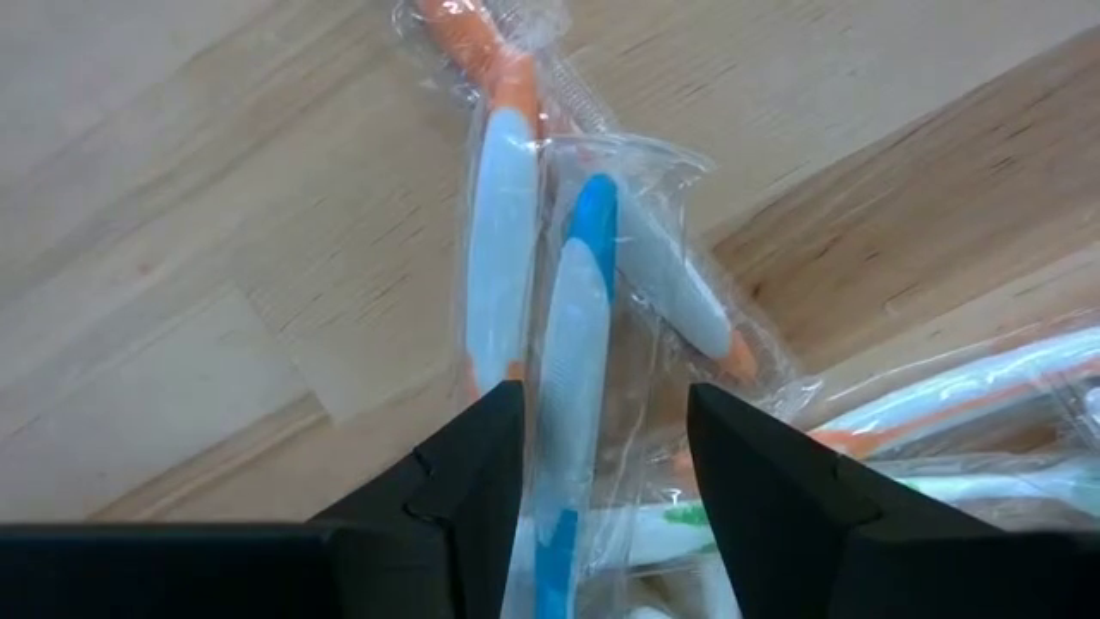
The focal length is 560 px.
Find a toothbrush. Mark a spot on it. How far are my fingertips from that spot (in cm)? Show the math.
Where the fingertips would meet: pixel (605, 411), depth ~ 11.0 cm
Toothbrush: pixel (578, 318), depth ~ 11.4 cm
Forward = object depth - fingertip depth = 11.4 - 11.0 = 0.4 cm
Right of the fingertips ~ -0.5 cm
Down from the fingertips ~ -1.8 cm
Total distance = sqrt(forward**2 + right**2 + down**2) = sqrt(0.4**2 + (-0.5)**2 + (-1.8)**2) = 1.9 cm
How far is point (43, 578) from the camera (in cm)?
3.5
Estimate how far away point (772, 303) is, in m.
0.127
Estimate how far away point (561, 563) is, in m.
0.122
